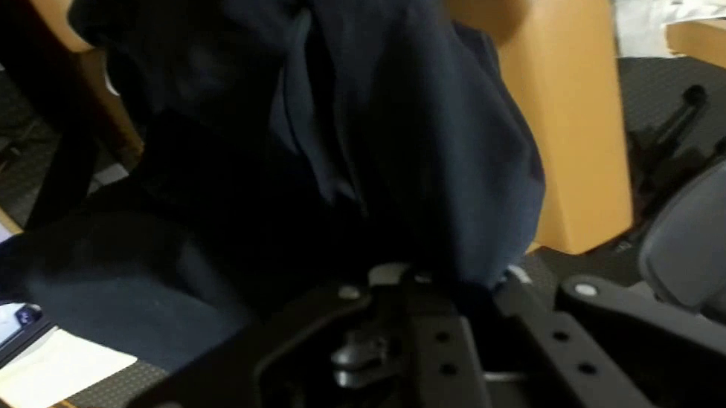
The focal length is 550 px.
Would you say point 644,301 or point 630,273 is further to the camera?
point 630,273

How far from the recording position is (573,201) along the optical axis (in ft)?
3.043

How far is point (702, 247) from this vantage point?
5.237ft

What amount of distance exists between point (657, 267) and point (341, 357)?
5.443ft

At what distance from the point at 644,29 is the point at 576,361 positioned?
3.602 feet

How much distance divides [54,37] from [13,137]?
57.2 cm

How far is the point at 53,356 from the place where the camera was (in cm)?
89.1

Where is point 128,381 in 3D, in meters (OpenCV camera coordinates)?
(-0.855, 0.648, 1.945)

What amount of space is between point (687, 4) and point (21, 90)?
145.4 centimetres

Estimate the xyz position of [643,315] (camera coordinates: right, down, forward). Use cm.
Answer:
(5.8, 2.3, 11.6)

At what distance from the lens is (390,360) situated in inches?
4.90

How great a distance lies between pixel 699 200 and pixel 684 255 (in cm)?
15.8

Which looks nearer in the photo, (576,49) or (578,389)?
(578,389)

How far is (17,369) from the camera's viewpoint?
34.80 inches

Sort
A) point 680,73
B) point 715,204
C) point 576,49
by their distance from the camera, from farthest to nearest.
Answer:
point 680,73 > point 715,204 > point 576,49

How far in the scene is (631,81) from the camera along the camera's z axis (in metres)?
2.145

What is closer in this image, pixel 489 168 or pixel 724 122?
pixel 489 168

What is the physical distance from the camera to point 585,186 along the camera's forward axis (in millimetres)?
921

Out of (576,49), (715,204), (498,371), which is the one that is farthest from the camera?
(715,204)

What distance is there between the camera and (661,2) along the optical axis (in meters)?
0.993

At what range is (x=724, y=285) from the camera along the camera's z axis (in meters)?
1.689

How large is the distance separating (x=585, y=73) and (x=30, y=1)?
92.9 centimetres

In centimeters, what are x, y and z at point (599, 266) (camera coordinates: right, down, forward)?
(95.2, 25.2, 225.7)
